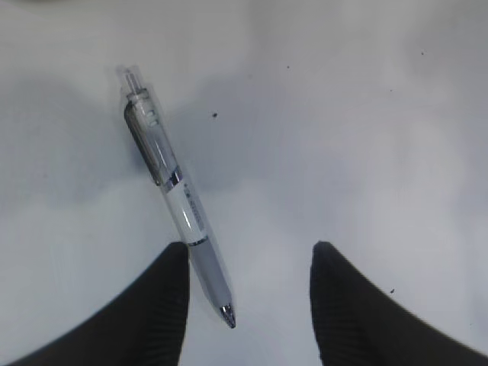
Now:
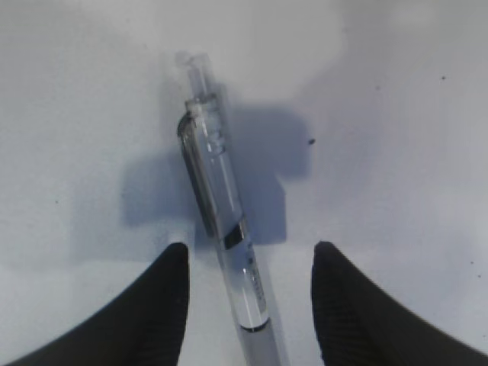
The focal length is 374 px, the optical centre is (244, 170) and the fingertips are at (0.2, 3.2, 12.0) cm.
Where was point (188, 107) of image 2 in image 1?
[129, 98]
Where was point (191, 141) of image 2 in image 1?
[134, 120]
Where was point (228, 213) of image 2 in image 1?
[167, 166]
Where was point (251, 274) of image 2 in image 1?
[189, 203]
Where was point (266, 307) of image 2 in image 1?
[204, 227]
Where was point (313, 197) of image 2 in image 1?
[221, 155]
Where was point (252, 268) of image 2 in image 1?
[190, 200]
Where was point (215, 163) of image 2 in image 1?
[153, 132]
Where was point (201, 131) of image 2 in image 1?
[140, 112]
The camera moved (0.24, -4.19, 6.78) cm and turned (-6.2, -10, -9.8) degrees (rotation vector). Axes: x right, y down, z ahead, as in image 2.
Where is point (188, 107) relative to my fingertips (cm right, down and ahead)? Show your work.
Match in image 1: (129, 98)
Lens distortion: small
With the camera's turn undone = (129, 98) rotated by (6.2, 10, 9.8) degrees = (212, 45)
Shift in y = 45 − 107 = -62 px
Pixels from centre = 45 − 170 = -125 px
Depth = (focal length × move down − pixels from centre × move ahead) / shift = (374 × (-4.19) − (-125) × 6.78) / (-62) = (-1567.06 − (-847.5)) / (-62) = -719.56 / (-62) = 11.6 cm
Right of the camera = (x − centre x) × depth / focal length = (188 − 244) × 11.6 / 374 = -1.7 cm
Down from the camera = (y − centre y) × depth / focal length = (107 − 170) × 11.6 / 374 = -2.0 cm
From the fingertips = (right, down, depth) − fingertips = (-1.7, -2.0, 11.6) − (0.2, 3.2, 12.0) = (-1.9, -5.2, -0.4) cm
Between the fingers? no
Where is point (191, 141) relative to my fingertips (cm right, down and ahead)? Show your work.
Match in image 1: (134, 120)
Lens distortion: small
With the camera's turn undone = (134, 120) rotated by (6.2, 10, 9.8) degrees = (214, 68)
Shift in y = 68 − 141 = -73 px
Pixels from centre = 68 − 170 = -102 px
Depth = (focal length × move down − pixels from centre × move ahead) / shift = (374 × (-4.19) − (-102) × 6.78) / (-73) = (-1567.06 − (-691.56)) / (-73) = -875.5 / (-73) = 12.0 cm
Right of the camera = (x − centre x) × depth / focal length = (191 − 244) × 12.0 / 374 = -1.7 cm
Down from the camera = (y − centre y) × depth / focal length = (141 − 170) × 12.0 / 374 = -0.9 cm
From the fingertips = (right, down, depth) − fingertips = (-1.7, -0.9, 12.0) − (0.2, 3.2, 12.0) = (-1.9, -4.1, 0.0) cm
Between the fingers? no
